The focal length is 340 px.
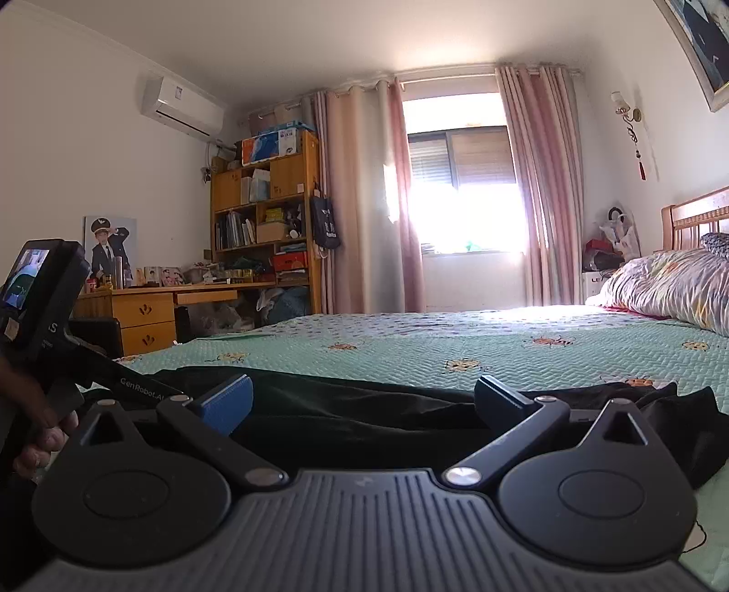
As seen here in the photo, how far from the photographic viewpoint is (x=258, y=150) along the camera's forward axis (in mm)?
2593

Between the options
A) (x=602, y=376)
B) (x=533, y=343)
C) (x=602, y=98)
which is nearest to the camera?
(x=602, y=376)

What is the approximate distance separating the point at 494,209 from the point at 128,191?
3032 mm

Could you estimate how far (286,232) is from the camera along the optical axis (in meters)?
2.63

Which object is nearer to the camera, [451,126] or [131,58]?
[131,58]

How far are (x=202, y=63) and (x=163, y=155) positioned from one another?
84.1cm

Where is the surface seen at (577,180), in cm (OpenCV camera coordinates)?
(166.9, -92.8, 220.7)

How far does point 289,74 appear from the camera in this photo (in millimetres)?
2494

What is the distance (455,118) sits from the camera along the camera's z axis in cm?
300.0

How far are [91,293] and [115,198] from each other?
0.78 meters

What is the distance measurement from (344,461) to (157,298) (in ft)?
5.59

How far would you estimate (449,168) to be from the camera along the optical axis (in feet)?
10.78

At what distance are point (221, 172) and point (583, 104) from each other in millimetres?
3344

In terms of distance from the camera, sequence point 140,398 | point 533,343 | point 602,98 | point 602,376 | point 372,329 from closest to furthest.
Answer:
point 140,398 < point 602,376 < point 533,343 < point 372,329 < point 602,98

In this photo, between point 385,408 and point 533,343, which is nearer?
point 385,408

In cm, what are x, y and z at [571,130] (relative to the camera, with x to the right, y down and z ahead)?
(168.6, -138.0, 218.0)

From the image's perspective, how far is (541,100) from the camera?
2.26m

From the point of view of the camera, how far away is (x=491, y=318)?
137.3cm

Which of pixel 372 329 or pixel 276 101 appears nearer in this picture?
pixel 372 329

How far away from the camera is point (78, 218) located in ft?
4.83

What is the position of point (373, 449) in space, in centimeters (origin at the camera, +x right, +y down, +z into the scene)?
(0.7, 14.2, 29.9)

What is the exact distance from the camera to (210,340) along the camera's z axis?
3.641ft

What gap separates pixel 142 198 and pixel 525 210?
9.369ft
